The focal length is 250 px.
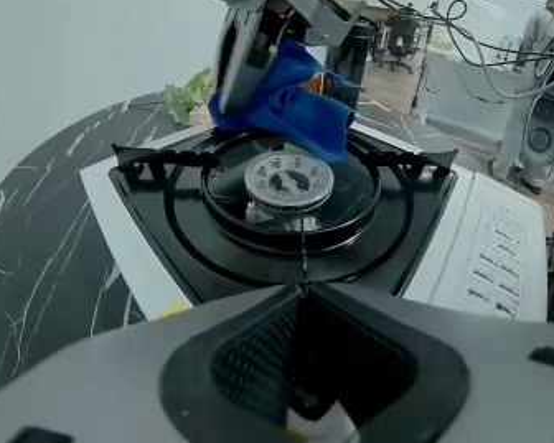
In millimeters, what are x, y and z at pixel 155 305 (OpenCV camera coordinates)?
(-61, 45, 124)

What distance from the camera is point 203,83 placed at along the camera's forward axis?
370 millimetres

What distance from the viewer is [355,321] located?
90 millimetres

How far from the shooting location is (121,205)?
0.16 meters

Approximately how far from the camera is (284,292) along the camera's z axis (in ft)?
0.37

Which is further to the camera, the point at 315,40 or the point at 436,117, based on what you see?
the point at 436,117

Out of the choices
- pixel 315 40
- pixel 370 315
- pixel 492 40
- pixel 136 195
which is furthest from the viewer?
pixel 492 40

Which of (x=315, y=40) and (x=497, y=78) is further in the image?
(x=497, y=78)

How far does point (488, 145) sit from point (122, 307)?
8.461 feet

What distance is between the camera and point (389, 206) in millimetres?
160

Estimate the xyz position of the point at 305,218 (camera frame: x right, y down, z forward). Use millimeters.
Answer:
(18, -2, 159)

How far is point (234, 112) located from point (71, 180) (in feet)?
0.88

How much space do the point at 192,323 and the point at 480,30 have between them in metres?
2.76

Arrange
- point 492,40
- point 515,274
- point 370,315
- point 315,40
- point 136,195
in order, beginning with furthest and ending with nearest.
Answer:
point 492,40, point 315,40, point 136,195, point 515,274, point 370,315

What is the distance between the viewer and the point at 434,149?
0.38 meters

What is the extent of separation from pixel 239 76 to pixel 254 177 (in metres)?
0.10

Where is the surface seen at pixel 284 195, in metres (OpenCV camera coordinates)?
(0.005, -0.018, 0.172)

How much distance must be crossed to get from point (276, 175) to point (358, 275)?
0.320 ft

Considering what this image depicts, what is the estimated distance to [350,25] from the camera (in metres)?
0.19

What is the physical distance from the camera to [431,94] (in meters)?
1.78

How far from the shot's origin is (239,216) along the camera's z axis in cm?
16.0

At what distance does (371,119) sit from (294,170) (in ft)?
1.18
